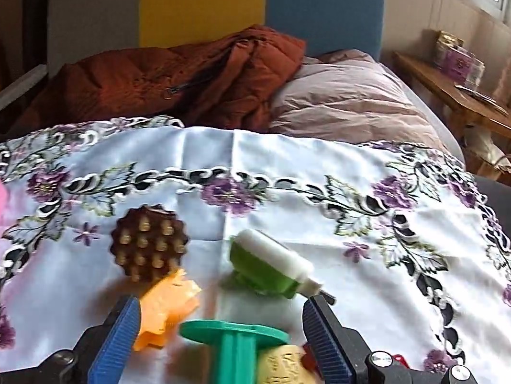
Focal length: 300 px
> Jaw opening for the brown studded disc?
2.4 in
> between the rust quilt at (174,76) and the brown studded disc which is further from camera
the rust quilt
